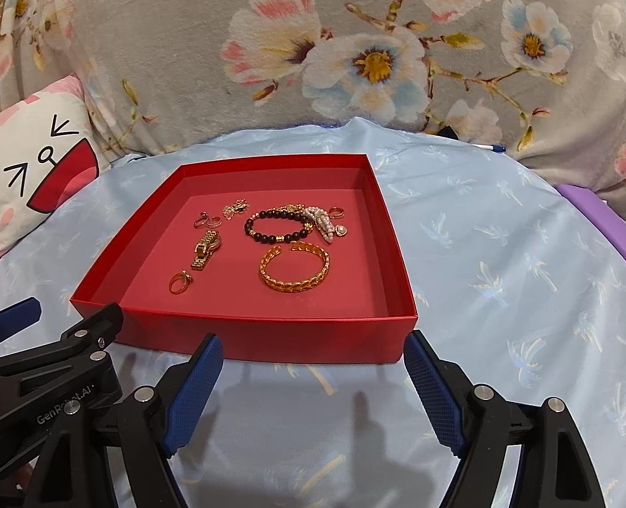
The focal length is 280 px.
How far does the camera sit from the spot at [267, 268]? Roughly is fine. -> about 9 inches
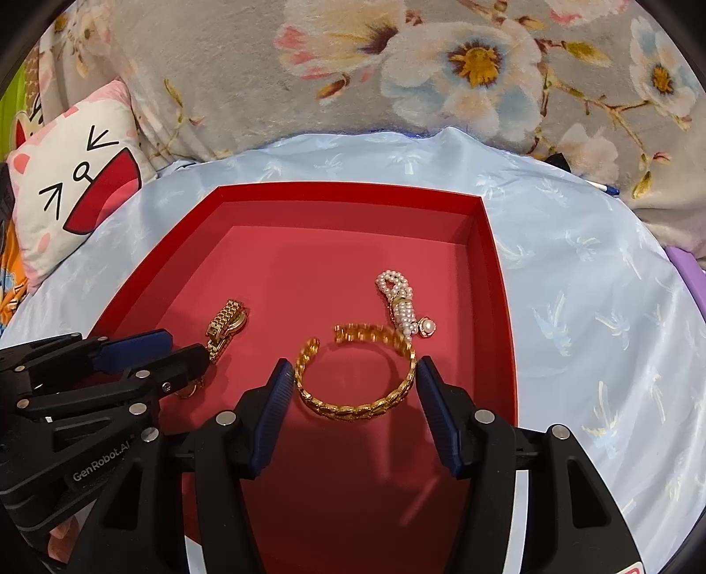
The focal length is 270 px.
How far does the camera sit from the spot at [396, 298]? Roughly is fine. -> about 7 inches
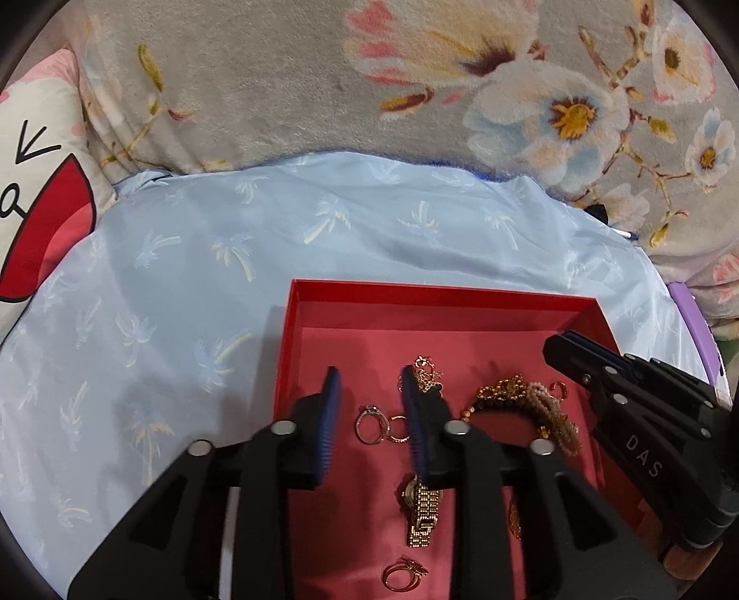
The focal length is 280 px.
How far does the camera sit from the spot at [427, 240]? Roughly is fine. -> about 9 inches
